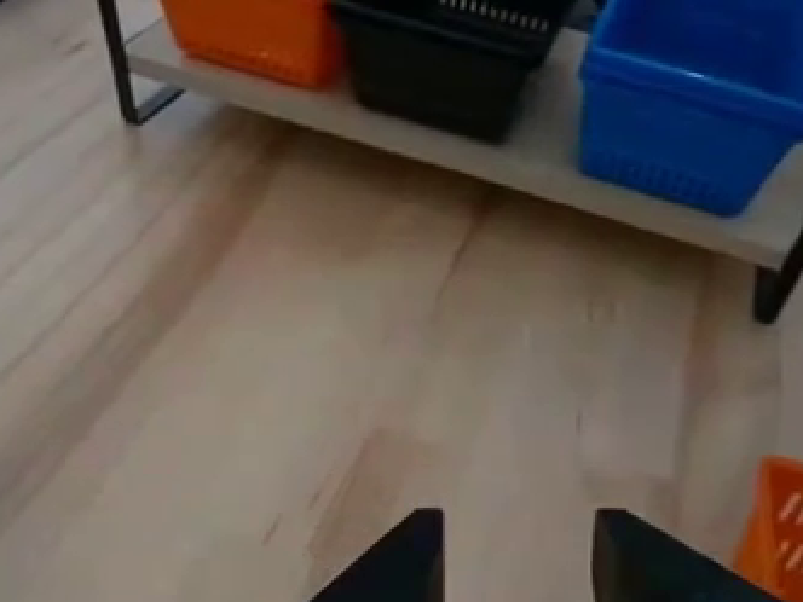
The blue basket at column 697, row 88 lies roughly 32.6 centimetres from the fingertips.
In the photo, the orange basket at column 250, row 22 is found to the left of the gripper.
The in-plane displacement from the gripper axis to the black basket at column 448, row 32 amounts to 1.6 centimetres left and 10.1 centimetres up.
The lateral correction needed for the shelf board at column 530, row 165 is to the right.
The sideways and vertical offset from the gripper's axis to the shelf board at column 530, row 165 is 2.9 centimetres right and 3.6 centimetres up.
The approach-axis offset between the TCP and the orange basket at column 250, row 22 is 37.1 centimetres.
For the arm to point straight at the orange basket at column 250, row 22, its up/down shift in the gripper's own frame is 11.0 centimetres up.
